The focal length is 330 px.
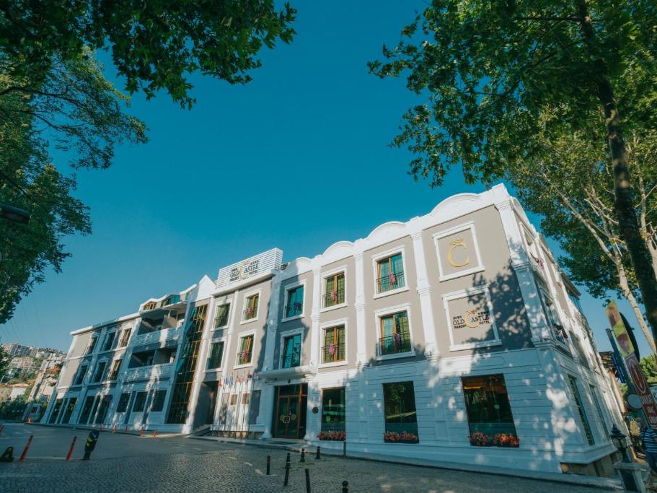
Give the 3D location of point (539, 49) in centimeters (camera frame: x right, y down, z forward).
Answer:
(592, -551, 886)

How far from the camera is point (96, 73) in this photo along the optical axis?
13.7m

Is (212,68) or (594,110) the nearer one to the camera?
(212,68)

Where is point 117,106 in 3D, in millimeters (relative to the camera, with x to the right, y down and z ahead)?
(-8533, -5676, 13565)

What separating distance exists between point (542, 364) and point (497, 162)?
7882 mm

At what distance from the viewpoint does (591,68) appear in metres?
6.86

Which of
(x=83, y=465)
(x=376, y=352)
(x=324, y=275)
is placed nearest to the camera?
(x=83, y=465)

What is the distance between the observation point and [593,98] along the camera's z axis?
8.10m

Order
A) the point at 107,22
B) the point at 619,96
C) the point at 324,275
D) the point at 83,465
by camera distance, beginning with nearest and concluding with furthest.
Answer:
the point at 107,22, the point at 619,96, the point at 83,465, the point at 324,275

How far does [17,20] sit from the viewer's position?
18.5 feet

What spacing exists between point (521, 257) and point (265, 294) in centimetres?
1772

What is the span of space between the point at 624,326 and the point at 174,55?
32.2 ft

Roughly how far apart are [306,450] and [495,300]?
11568mm

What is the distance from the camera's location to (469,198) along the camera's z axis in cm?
1668

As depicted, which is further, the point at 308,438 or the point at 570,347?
the point at 308,438

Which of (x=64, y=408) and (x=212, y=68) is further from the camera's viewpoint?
(x=64, y=408)

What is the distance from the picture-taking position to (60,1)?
601 centimetres

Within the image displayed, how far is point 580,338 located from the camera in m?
18.6

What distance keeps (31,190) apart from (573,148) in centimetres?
2559

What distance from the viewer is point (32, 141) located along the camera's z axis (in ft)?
44.7

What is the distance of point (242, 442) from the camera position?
19488mm

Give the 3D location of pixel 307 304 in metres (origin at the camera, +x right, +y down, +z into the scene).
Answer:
(-1.33, 3.91, 21.81)

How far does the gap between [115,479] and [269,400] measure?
1236 centimetres
